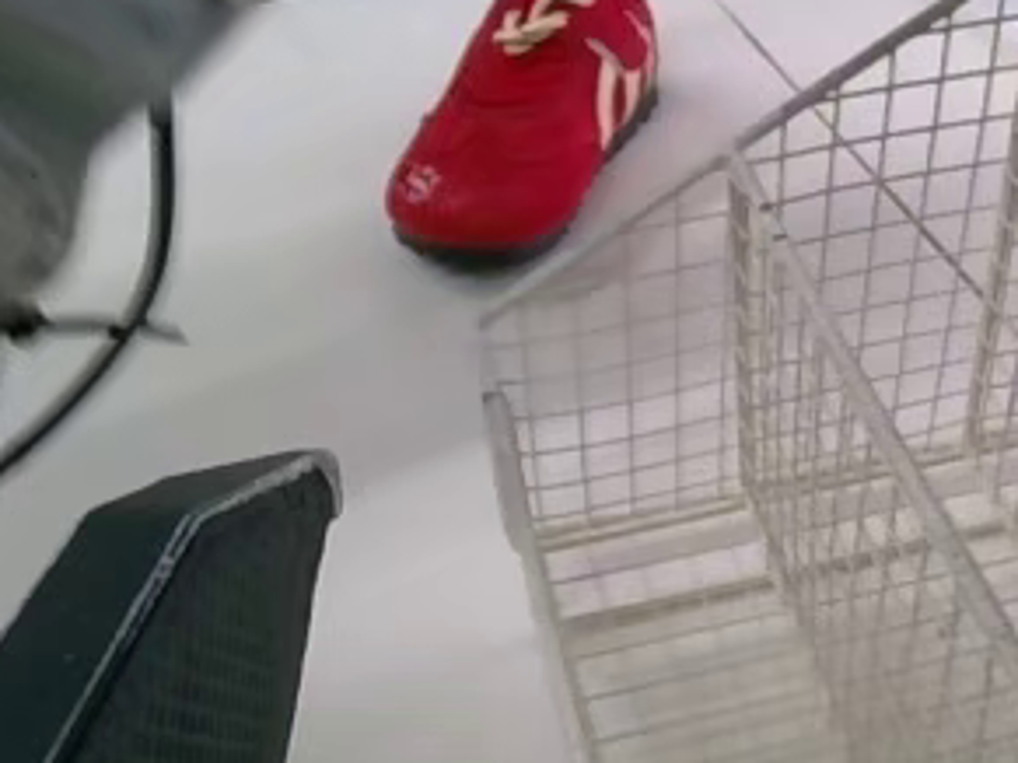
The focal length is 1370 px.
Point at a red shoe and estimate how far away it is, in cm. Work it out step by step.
Location: (550, 89)
Opposite edges: (460, 65), (611, 154)
Apparent size = sqrt((611 - 460)^2 + (154 - 65)^2) = 175 px
Real size ≈ 6.8 cm
Depth = focal length * real size / apparent size = 1370 * 6.8 / 175 = 53.2 cm
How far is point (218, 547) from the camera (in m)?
0.079
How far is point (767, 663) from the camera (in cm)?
36.9
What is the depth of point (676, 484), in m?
0.415
